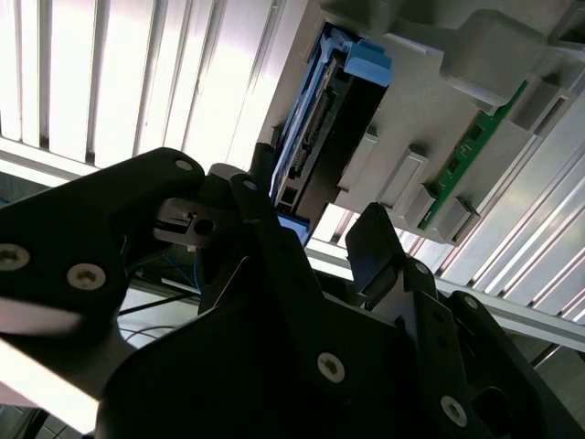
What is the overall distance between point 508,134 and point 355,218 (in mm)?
145

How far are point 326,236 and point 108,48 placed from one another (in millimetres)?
244

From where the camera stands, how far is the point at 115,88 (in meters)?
0.29

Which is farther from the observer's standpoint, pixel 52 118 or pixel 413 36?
pixel 52 118

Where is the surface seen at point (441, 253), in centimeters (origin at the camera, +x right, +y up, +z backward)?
(15.2, -3.7, -36.4)

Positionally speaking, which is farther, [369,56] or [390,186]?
[390,186]

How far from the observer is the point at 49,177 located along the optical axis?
1.090ft

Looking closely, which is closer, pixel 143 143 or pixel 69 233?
pixel 69 233

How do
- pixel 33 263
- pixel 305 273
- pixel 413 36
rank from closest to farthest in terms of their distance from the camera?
pixel 33 263 → pixel 305 273 → pixel 413 36

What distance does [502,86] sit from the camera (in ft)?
0.47

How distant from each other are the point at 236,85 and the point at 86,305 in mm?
256

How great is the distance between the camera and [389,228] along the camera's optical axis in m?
0.14

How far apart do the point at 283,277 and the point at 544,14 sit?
286mm

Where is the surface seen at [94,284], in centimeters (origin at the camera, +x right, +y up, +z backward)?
(-3.5, -1.2, -6.3)

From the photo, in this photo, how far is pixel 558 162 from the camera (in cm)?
30.9

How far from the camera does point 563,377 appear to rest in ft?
5.23

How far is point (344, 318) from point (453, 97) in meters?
0.25

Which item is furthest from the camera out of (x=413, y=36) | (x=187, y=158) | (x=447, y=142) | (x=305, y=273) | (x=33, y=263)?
(x=447, y=142)

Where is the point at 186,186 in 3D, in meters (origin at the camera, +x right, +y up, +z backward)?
(-0.030, 0.009, -0.102)

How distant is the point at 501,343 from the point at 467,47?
108 millimetres

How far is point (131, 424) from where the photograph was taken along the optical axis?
51mm

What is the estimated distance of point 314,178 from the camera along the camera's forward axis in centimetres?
15.5

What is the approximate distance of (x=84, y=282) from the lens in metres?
0.06
